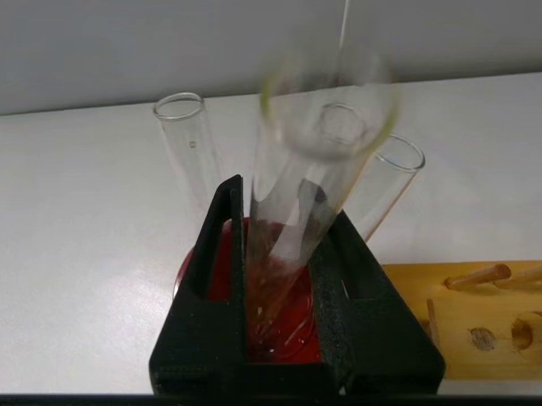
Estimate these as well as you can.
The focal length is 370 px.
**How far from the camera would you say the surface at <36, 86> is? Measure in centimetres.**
30.6 centimetres

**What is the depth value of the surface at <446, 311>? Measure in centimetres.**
17.5 centimetres

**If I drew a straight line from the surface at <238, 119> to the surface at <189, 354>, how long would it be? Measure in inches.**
10.9 inches

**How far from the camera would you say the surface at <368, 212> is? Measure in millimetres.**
286 millimetres

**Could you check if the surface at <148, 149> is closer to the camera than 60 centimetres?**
Yes

